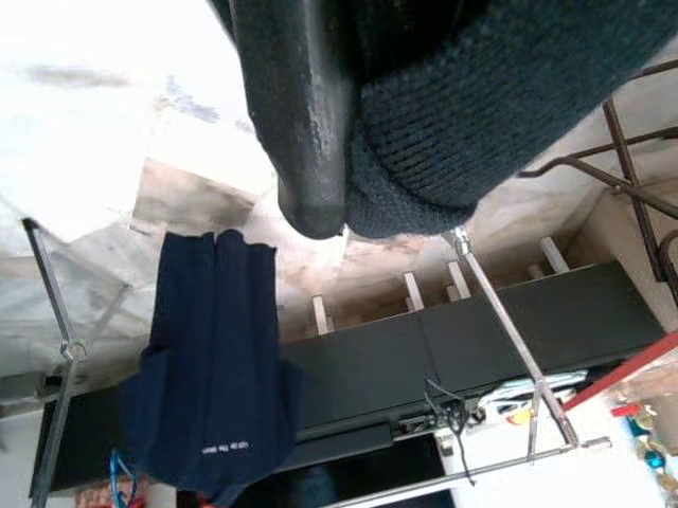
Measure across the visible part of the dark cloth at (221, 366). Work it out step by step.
Physical span ≈ 37.0 cm
Opposite edges: (148, 345), (298, 389)
Span in the image = √((298 - 148)² + (389 - 345)²) = 156 px
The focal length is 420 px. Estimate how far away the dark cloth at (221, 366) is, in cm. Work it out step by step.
Depth = focal length · physical span / span in the image = 420 · 37.0 / 156 = 99.6 cm
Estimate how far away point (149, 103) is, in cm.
88.1
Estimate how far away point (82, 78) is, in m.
0.814
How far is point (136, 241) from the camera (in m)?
1.247
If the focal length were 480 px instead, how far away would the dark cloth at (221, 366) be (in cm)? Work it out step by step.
Depth = focal length · physical span / span in the image = 480 · 37.0 / 156 = 113.8 cm
